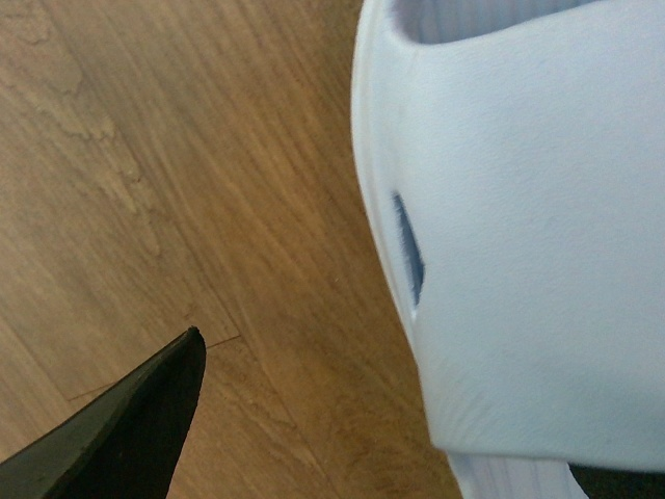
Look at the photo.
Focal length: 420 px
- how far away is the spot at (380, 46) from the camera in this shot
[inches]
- 3.6in
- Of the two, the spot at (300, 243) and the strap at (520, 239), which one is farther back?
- the spot at (300, 243)
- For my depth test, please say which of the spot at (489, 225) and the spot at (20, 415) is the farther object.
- the spot at (20, 415)
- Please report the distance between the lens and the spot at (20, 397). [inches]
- 8.1in
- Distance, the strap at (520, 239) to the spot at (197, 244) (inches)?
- 4.4in
